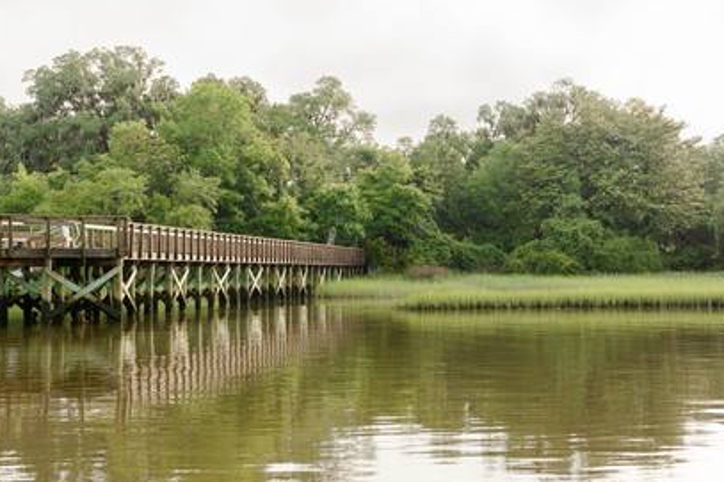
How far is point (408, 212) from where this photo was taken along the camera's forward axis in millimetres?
78371

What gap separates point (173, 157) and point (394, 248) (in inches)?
625

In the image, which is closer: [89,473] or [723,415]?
[89,473]

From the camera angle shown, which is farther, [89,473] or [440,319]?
[440,319]

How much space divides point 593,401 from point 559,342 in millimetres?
10949

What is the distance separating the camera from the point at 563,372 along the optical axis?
67.2ft

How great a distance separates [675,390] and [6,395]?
944 centimetres

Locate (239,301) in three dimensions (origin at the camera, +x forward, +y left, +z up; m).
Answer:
(49.52, 4.88, -2.39)

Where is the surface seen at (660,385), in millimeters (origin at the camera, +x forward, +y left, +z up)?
(18707, -4474, -2153)

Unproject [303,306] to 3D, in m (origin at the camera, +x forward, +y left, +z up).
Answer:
(51.50, 2.43, -2.71)

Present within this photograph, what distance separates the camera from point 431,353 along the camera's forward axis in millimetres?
24818

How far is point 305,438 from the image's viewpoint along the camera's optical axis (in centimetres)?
1337

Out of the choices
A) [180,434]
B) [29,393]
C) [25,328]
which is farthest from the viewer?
[25,328]

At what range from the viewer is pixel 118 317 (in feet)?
114

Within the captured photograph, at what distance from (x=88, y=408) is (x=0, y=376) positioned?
16.3 feet

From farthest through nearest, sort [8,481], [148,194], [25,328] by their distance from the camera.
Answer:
[148,194]
[25,328]
[8,481]

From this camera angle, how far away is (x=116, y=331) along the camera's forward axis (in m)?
32.0

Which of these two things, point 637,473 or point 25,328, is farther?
point 25,328

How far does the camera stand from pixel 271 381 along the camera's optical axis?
64.0ft

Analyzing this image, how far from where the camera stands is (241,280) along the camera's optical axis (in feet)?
172

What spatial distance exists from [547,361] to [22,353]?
34.3 feet

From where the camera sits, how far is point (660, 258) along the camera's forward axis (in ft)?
250

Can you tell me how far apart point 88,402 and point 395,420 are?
428 centimetres
